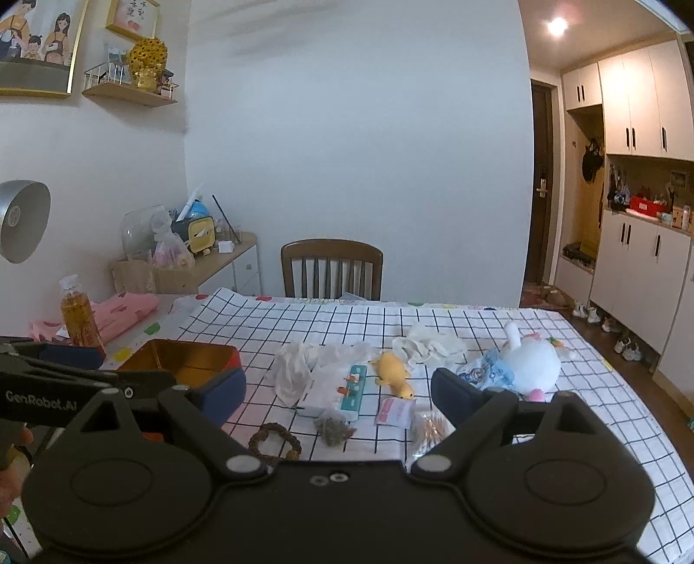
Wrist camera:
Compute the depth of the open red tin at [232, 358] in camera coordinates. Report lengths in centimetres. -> Around 45.8 cm.
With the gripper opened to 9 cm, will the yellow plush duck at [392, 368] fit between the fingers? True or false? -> true
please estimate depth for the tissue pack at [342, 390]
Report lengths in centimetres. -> 45.0 cm, roughly.
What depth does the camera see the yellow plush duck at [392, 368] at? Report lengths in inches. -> About 19.2 in.
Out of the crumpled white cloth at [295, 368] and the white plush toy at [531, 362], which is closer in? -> That's the white plush toy.
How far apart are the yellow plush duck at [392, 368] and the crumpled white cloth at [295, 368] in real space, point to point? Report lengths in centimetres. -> 15.4 cm or so.
